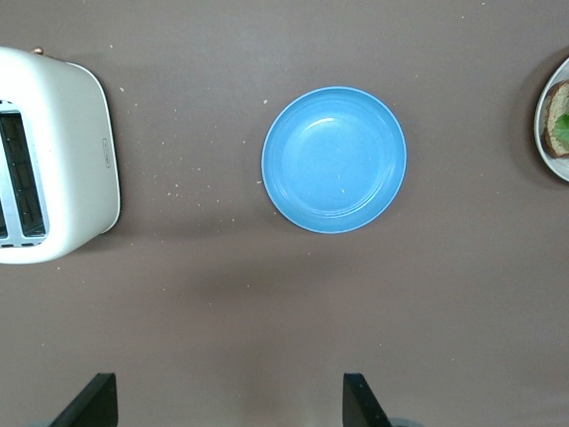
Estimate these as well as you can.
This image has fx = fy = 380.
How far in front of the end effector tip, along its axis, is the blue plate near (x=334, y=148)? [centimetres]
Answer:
The blue plate near (x=334, y=148): 38.7 cm.
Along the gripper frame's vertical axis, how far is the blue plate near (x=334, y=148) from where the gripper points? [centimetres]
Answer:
You'd move 15.2 cm up.
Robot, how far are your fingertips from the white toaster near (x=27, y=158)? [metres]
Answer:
Around 0.384 m to the white toaster near (x=27, y=158).
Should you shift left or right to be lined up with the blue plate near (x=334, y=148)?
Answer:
From what I can see, right.
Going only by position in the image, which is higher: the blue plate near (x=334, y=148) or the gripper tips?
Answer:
The blue plate near (x=334, y=148) is higher in the image.
